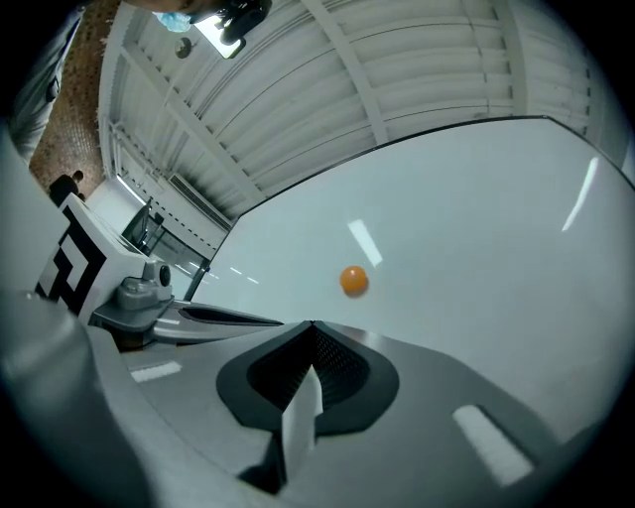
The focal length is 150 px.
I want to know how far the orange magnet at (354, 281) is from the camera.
About 15.5 cm.
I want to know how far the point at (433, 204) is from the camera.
About 15.8 cm.
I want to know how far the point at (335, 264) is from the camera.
About 19.3 cm.
